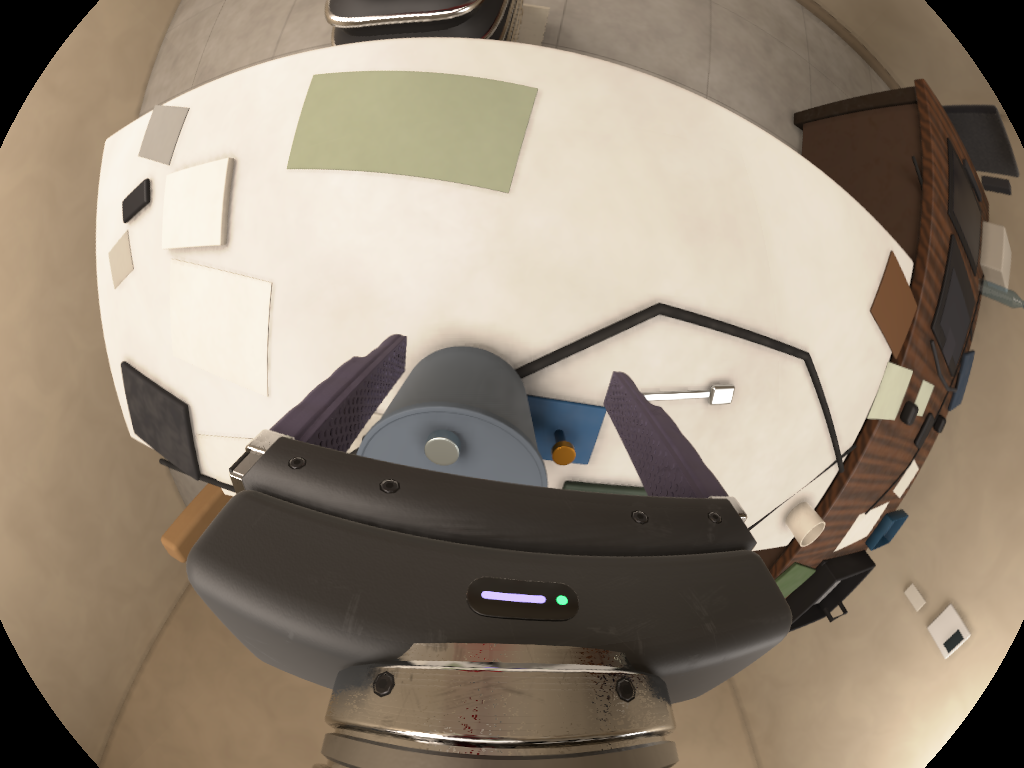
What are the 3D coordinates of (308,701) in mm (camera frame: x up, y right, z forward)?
(-2161, -1385, 1275)

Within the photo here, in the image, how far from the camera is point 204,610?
58.79 inches

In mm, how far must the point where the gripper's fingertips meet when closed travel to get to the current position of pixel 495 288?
262

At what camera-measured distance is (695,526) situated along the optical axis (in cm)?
7.2

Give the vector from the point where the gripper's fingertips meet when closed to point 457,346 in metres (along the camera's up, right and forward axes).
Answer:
(0.042, -0.071, 0.243)

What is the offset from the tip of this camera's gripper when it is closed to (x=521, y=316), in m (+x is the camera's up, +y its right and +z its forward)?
(0.084, 0.015, 0.248)

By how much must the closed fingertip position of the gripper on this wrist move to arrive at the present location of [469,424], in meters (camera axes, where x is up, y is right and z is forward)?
(-0.044, -0.036, 0.092)

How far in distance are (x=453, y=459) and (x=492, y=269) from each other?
0.257m

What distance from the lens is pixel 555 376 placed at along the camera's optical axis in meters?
0.492

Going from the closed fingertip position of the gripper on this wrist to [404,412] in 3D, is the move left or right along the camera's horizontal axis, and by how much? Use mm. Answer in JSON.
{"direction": "left", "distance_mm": 93}

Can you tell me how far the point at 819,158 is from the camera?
0.724 metres

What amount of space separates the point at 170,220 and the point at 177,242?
5.3 centimetres

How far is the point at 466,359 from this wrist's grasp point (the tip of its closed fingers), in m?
0.208

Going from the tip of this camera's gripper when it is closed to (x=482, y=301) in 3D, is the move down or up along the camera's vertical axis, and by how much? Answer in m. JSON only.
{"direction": "up", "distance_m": 0.103}

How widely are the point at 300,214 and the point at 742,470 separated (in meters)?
0.916

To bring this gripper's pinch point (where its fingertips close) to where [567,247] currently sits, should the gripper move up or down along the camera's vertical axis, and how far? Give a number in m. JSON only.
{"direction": "up", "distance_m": 0.171}

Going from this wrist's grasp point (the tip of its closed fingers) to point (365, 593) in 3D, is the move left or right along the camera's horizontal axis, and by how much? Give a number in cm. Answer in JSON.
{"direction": "left", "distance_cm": 2.1}

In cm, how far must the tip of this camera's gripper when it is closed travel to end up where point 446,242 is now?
28.5

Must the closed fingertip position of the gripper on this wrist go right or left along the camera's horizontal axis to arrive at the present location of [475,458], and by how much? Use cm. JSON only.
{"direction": "left", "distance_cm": 3.3}

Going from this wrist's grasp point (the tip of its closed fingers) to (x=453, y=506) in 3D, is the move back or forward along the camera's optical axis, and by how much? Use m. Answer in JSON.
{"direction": "back", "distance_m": 0.140}
